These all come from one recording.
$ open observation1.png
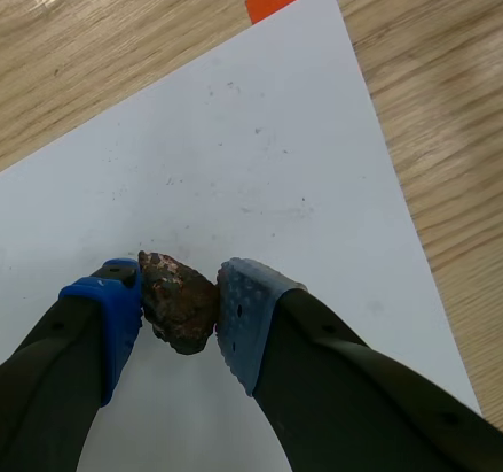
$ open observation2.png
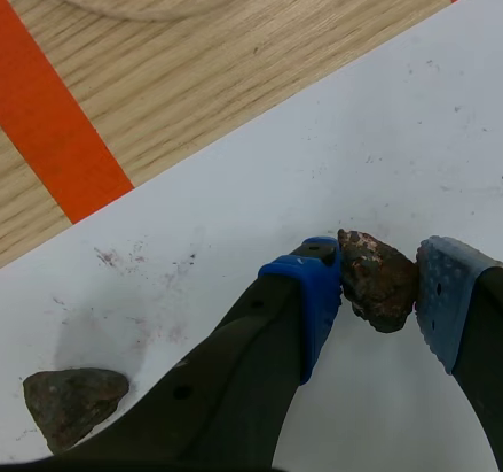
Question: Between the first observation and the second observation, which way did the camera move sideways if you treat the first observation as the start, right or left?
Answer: Left

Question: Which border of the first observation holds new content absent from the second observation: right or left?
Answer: Right

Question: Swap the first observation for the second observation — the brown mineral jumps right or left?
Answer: Right

